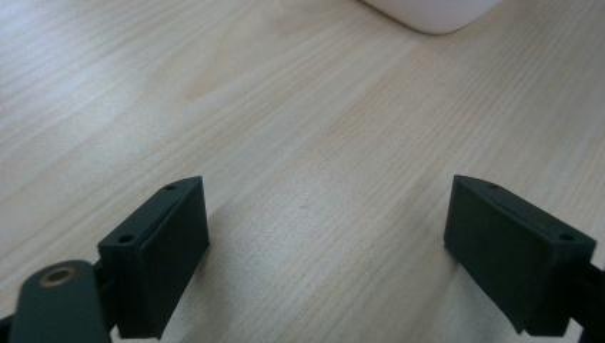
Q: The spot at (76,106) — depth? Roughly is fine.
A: 0.13 metres
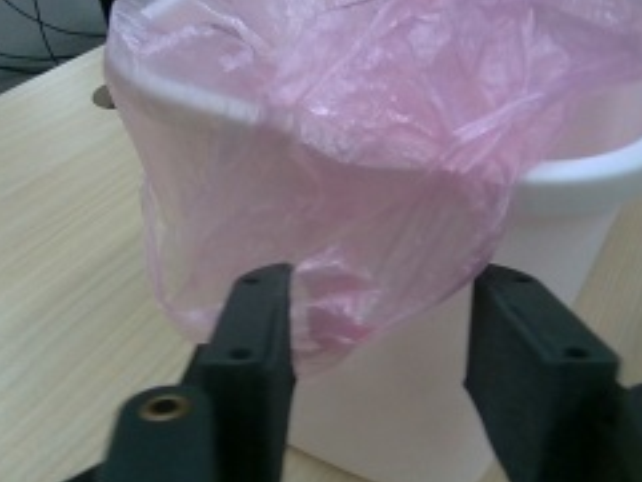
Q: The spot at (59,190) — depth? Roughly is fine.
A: 0.36 metres
